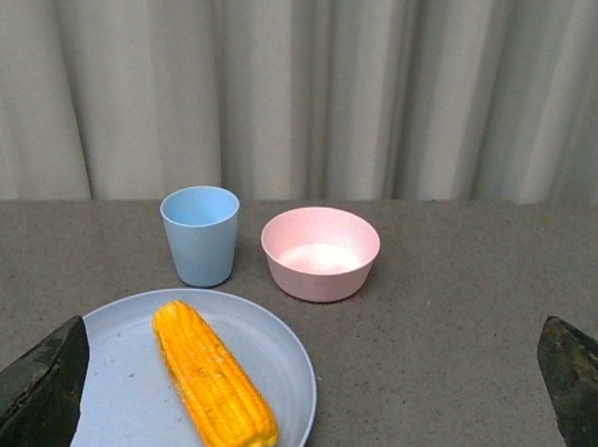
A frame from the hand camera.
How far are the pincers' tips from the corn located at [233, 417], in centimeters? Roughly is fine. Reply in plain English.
From the fingertips, the distance to the corn located at [233, 417] comes to 29cm.
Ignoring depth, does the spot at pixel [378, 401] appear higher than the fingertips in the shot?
No.
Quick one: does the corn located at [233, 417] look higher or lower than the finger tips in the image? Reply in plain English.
The corn located at [233, 417] is lower in the image.
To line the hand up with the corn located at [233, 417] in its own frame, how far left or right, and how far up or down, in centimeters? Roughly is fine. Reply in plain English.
The in-plane displacement from the gripper axis to the corn located at [233, 417] amounts to 2cm left and 23cm down.
